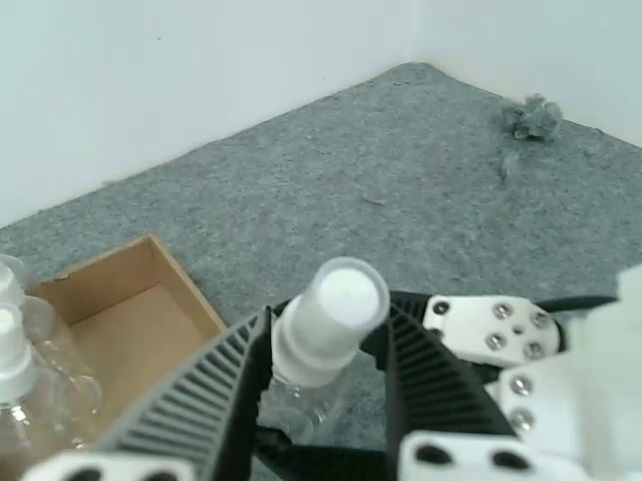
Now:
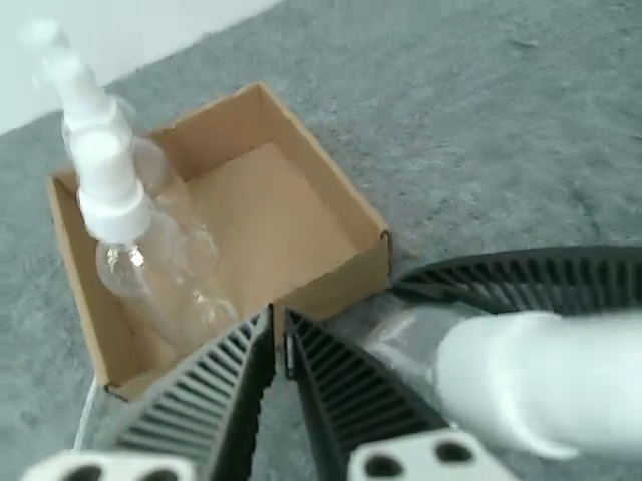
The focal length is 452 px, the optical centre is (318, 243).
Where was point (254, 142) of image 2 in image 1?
[146, 283]
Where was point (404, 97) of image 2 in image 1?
[280, 244]
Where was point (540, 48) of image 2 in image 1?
[385, 206]
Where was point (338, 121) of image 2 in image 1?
[224, 264]
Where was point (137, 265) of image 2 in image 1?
[19, 420]
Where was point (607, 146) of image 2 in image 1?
[433, 287]
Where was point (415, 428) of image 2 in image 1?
on the gripper
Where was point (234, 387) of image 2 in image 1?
on the gripper
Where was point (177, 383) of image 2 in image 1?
on the gripper
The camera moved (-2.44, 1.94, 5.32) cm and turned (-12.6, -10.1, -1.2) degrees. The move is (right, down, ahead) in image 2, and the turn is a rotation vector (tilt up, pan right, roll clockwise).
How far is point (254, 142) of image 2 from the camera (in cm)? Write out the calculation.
Match in image 1: (146, 283)
Lens distortion: small
Without the rotation = (146, 283) rotated by (12.6, 10.1, 1.2) degrees = (232, 181)
Parallax in y = 181 - 142 = 39 px
Pixels from centre = 181 - 243 = -62 px
Depth = (focal length × move down - pixels from centre × move ahead) / parallax = (452 × 1.94 - (-62) × 5.32) / 39 = (876.88 - (-329.84)) / 39 = 1206.72 / 39 = 30.9 cm
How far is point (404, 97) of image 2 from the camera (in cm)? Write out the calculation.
Match in image 1: (280, 244)
Lens distortion: small
Without the rotation = (280, 244) rotated by (12.6, 10.1, 1.2) degrees = (361, 143)
Parallax in y = 143 - 97 = 46 px
Pixels from centre = 143 - 243 = -100 px
Depth = (focal length × move down - pixels from centre × move ahead) / parallax = (452 × 1.94 - (-100) × 5.32) / 46 = (876.88 - (-532)) / 46 = 1408.88 / 46 = 30.6 cm
